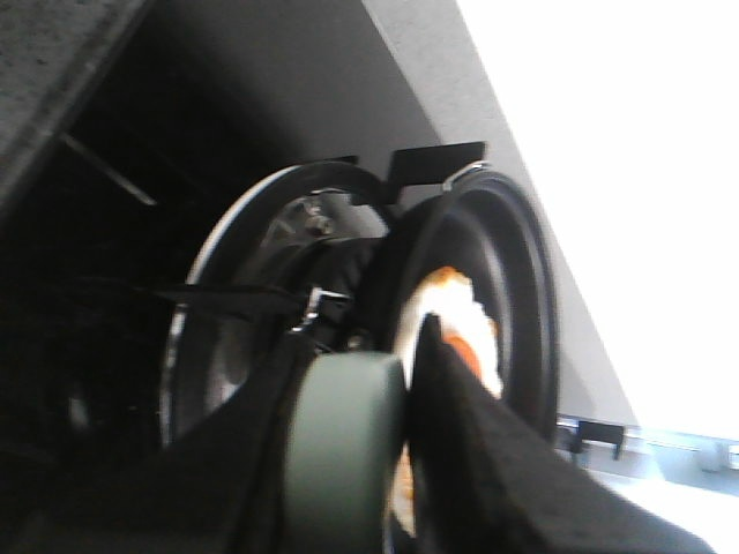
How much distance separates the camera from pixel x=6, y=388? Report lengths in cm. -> ~15.6 centimeters
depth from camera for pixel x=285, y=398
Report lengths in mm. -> ~84 millimeters
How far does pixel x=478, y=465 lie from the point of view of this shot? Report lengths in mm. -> ~69 millimeters
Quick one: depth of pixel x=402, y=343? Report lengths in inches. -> ~7.9 inches
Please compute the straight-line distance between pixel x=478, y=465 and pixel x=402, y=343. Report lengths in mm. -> ~131 millimeters
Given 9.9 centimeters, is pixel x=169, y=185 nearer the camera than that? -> No
